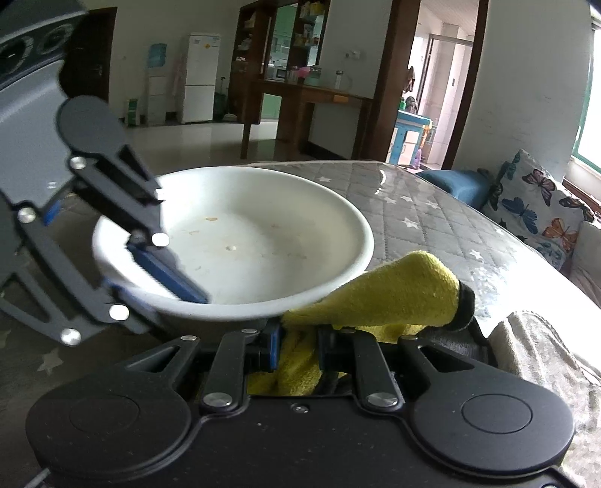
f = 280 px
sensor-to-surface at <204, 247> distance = 25 cm
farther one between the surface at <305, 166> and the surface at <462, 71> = The surface at <462, 71>
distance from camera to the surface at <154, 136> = 306 cm
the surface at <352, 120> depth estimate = 236 cm
